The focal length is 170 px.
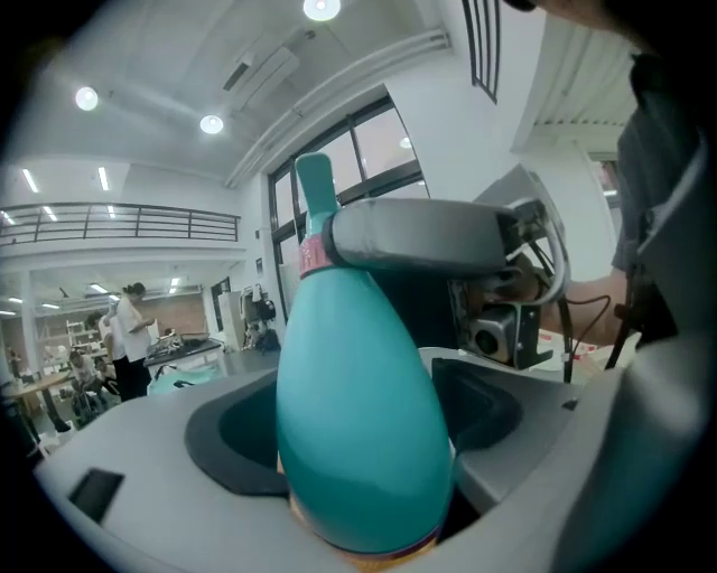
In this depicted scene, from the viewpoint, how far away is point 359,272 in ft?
0.256

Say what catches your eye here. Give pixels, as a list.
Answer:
- spray bottle [359, 426]
